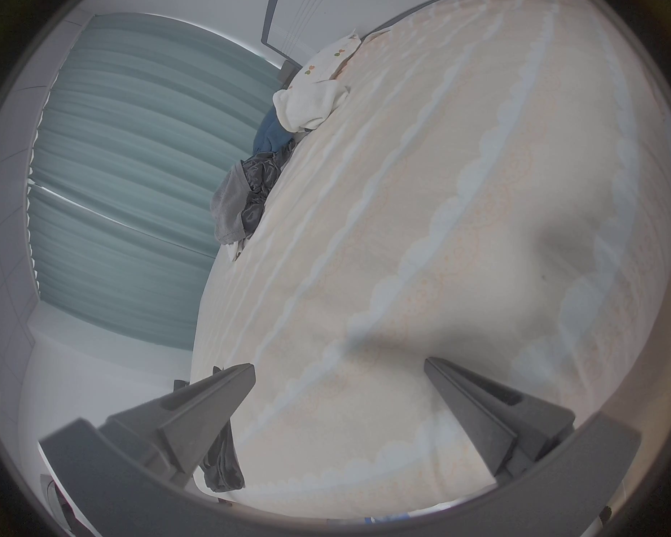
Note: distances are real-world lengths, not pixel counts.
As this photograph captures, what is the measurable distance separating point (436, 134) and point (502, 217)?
84 mm

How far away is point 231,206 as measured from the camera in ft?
1.347

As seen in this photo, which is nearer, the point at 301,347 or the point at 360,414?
the point at 360,414

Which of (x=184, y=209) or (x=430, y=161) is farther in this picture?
(x=184, y=209)

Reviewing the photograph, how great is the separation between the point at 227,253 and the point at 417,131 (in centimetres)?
82.1

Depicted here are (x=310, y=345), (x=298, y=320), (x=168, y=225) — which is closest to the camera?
(x=310, y=345)

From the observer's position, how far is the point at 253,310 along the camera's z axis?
27.0 centimetres

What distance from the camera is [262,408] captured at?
0.560 feet

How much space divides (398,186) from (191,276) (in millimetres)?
2123

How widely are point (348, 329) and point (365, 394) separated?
0.138 ft

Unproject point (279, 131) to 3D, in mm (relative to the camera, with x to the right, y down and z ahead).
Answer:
(-134, -329, 381)

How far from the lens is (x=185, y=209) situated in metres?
1.280

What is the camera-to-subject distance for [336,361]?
0.390ft

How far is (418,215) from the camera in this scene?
106mm

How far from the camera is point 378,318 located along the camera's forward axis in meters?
0.106

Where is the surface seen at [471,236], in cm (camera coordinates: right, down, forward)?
(6.7, -1.6, 7.9)

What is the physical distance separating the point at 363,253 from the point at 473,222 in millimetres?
73

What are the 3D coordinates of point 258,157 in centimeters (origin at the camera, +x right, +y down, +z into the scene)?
(-20.1, -29.2, 42.9)

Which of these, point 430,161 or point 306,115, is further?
point 306,115

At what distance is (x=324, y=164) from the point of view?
235mm

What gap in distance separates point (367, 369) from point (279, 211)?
11.45 inches

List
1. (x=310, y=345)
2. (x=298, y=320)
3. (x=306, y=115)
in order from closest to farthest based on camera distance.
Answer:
(x=310, y=345) → (x=298, y=320) → (x=306, y=115)

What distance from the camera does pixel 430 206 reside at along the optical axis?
101mm
